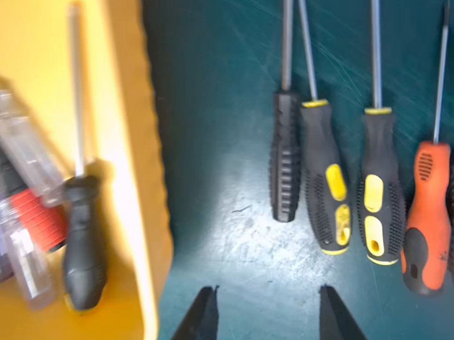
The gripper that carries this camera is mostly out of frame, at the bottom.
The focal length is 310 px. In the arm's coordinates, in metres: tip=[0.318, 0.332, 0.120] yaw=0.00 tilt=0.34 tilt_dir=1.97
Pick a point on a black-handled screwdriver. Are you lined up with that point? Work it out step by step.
Black-handled screwdriver: at (85, 277)
Going straight down, the gripper lands at: (280, 211)
Gap right in the image ≈ -0.121 m
Gap up in the image ≈ -0.044 m
Image right, in the arm's axes = (cos(yaw), sin(yaw)) = (cos(0.00), sin(0.00)) = (1.000, 0.000)
Image up, in the arm's axes = (-sin(yaw), cos(yaw)) = (0.000, 1.000)
Move = gap right × image right + gap up × image up = -0.121 × (1.000, 0.000) + (-0.044) × (0.000, 1.000) = (-0.121, -0.044) m
Target = tip + move = (0.318, 0.332) + (-0.121, -0.044) = (0.197, 0.288) m
Length of the move = √((-0.121)² + (-0.044)²) = 0.129 m
Lined up (within 0.02 m)? 0.129 ≥ 0.02, so no
